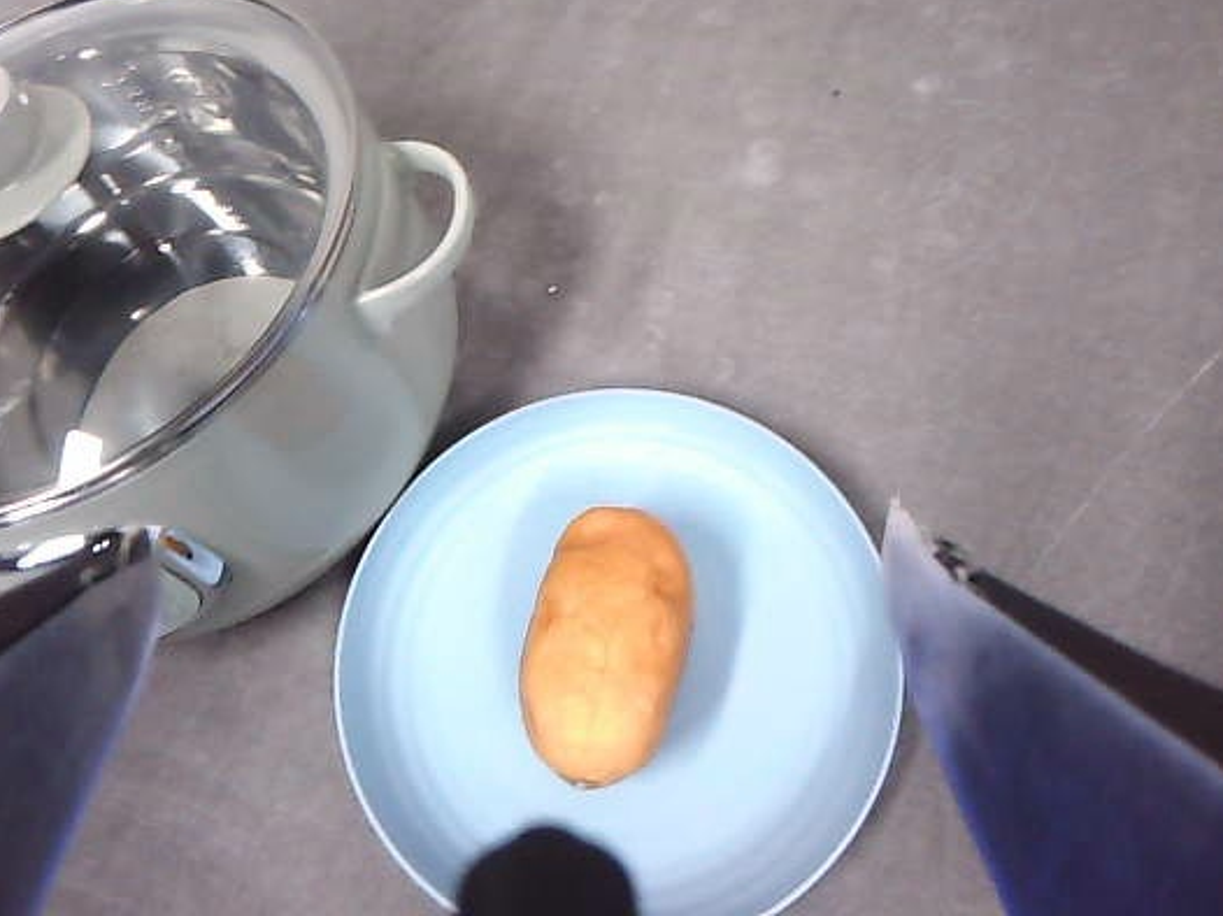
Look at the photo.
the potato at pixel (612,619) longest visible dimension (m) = 0.089
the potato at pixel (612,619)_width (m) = 0.051
